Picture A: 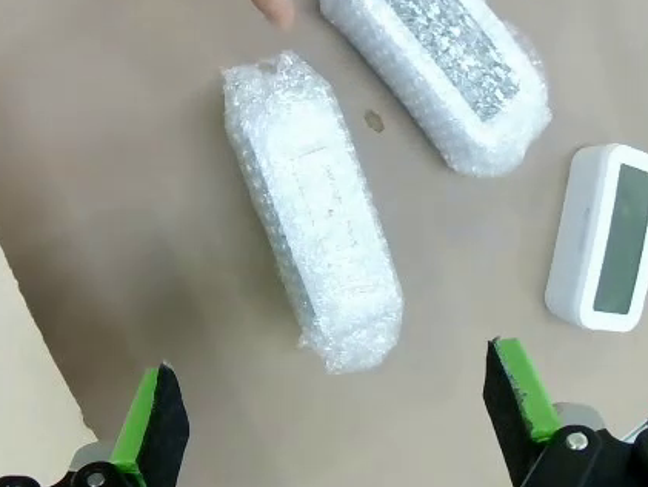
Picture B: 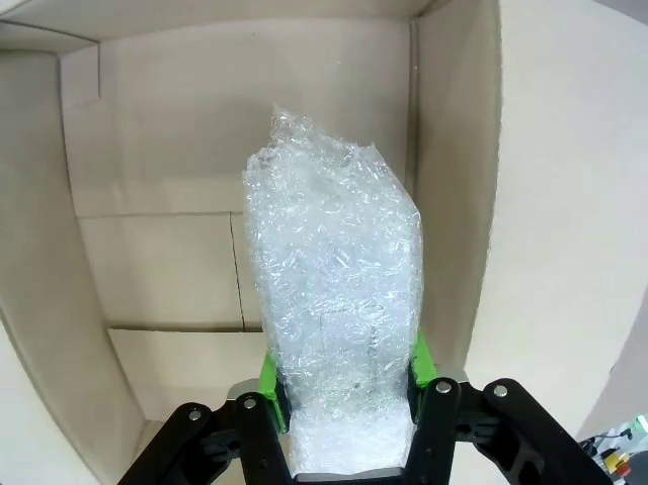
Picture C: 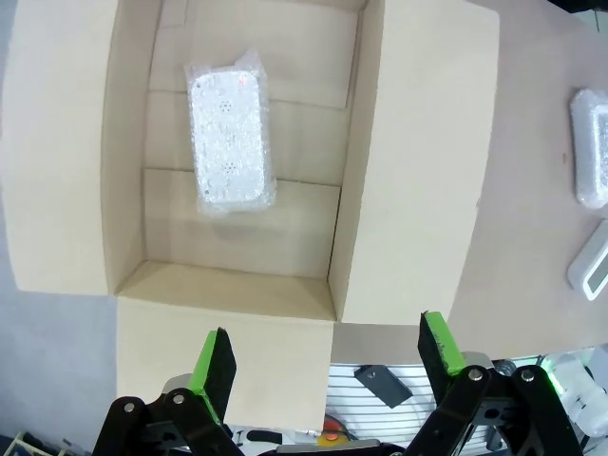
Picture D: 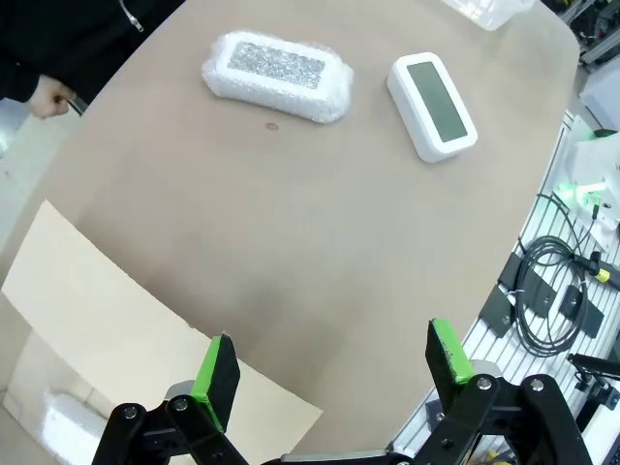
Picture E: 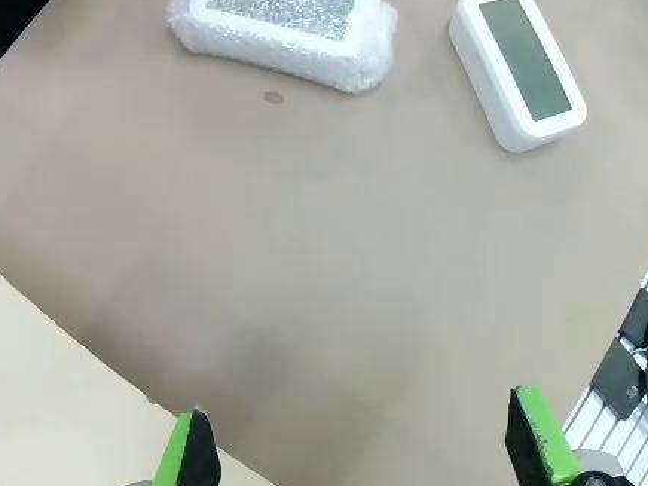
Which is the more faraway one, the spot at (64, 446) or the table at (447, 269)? The table at (447, 269).
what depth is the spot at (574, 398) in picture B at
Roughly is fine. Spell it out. Seven inches.
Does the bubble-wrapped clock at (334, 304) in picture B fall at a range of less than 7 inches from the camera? Yes.
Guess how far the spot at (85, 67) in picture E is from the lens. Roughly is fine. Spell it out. Seventeen inches.
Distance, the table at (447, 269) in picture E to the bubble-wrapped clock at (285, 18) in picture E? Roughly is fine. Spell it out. Nine inches.
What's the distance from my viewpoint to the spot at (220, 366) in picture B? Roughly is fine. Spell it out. Eleven inches.
